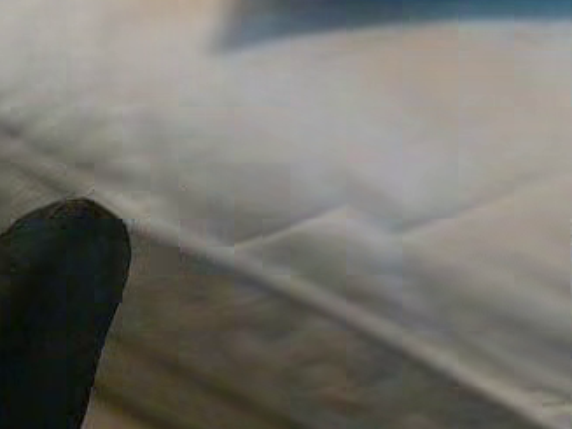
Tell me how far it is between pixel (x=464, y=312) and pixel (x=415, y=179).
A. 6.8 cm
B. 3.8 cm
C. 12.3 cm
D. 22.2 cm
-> A
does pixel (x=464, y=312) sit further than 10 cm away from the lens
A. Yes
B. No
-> A
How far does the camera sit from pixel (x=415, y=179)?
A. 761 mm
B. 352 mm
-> B
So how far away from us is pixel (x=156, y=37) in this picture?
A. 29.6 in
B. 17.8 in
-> B
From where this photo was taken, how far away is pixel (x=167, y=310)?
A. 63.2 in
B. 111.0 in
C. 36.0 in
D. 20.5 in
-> D
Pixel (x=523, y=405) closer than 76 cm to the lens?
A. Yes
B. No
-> A
